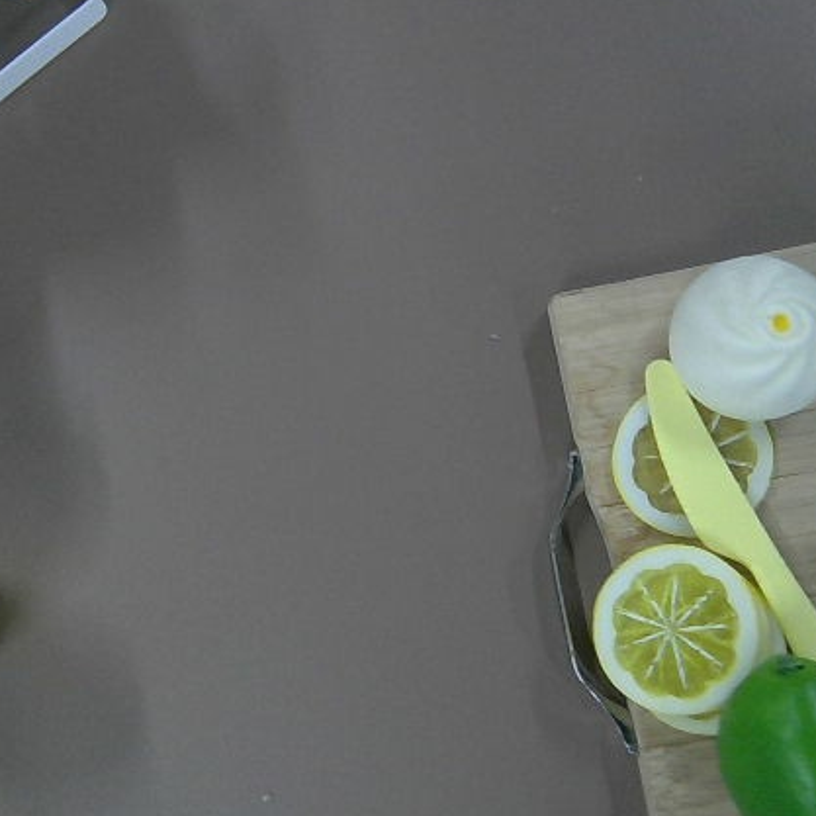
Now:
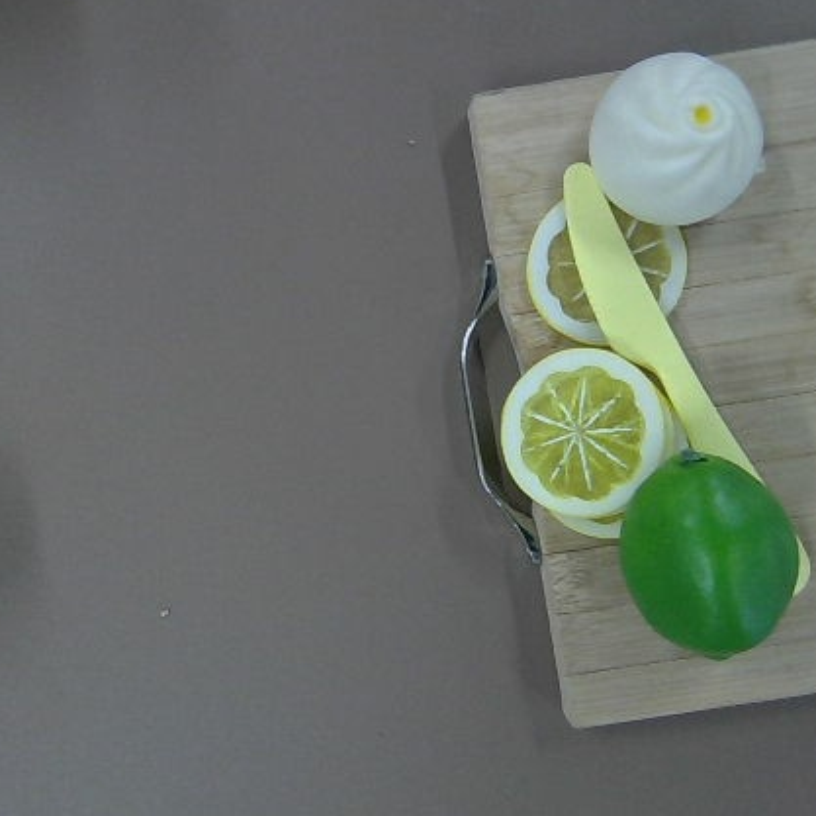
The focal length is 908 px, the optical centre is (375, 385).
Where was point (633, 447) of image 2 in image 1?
[726, 644]
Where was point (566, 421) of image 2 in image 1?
[658, 618]
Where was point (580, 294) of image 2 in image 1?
[666, 487]
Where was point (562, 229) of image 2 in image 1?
[646, 424]
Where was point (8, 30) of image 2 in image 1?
[119, 242]
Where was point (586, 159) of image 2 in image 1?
[666, 355]
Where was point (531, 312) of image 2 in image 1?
[618, 503]
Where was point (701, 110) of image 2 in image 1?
[779, 319]
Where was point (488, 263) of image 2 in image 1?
[573, 454]
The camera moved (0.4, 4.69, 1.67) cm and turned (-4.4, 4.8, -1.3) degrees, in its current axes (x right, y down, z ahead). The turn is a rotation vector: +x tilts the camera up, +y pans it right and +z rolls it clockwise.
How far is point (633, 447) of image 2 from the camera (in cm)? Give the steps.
In image 1: (726, 644)
Lens distortion: small
Without the rotation = (726, 644) rotated by (4.4, -4.8, 1.3) degrees = (631, 571)
Parallax in y = 571 − 447 = 124 px
Pixels from centre = 571 − 385 = 186 px
Depth = (focal length × move down − pixels from centre × move ahead) / parallax = (908 × 4.69 − 186 × 1.67) / 124 = (4258.52 − 310.62) / 124 = 3947.9 / 124 = 31.8 cm
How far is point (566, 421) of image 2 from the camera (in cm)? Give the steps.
In image 1: (658, 618)
Lens distortion: small
Without the rotation = (658, 618) rotated by (4.4, -4.8, 1.3) degrees = (568, 546)
Parallax in y = 546 − 421 = 125 px
Pixels from centre = 546 − 385 = 161 px
Depth = (focal length × move down − pixels from centre × move ahead) / parallax = (908 × 4.69 − 161 × 1.67) / 125 = (4258.52 − 268.87) / 125 = 3989.65 / 125 = 31.9 cm
